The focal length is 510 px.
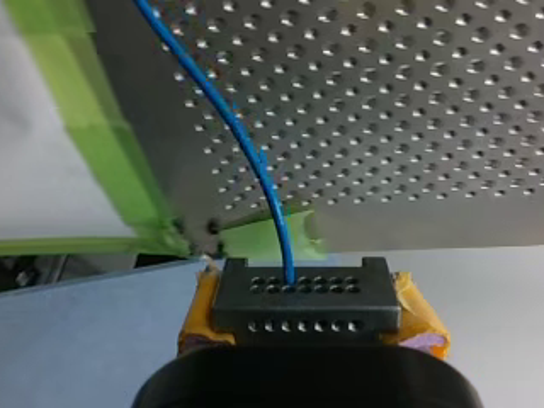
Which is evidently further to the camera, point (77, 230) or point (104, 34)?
point (77, 230)

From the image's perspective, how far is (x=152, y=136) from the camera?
350 mm

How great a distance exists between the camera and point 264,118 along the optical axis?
32.9 centimetres

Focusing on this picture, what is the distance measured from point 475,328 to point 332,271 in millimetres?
795

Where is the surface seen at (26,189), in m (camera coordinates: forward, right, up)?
(0.407, -0.189, 0.011)

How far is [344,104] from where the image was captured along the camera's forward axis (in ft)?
1.038

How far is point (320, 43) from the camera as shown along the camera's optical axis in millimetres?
285

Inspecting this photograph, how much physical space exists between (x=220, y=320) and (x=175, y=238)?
1.072ft

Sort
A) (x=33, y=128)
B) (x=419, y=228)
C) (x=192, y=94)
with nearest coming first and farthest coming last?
1. (x=192, y=94)
2. (x=33, y=128)
3. (x=419, y=228)

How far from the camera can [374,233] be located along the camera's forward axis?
41.3 cm

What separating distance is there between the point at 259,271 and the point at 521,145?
271mm

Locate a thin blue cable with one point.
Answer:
(274, 204)

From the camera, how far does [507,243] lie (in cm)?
41.0

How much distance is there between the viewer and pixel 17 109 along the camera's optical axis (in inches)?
13.49

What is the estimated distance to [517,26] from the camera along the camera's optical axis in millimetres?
268

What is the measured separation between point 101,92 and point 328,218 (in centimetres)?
18.8

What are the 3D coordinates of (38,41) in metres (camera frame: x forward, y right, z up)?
(0.300, -0.132, 0.092)

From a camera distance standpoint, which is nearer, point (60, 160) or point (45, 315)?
point (60, 160)
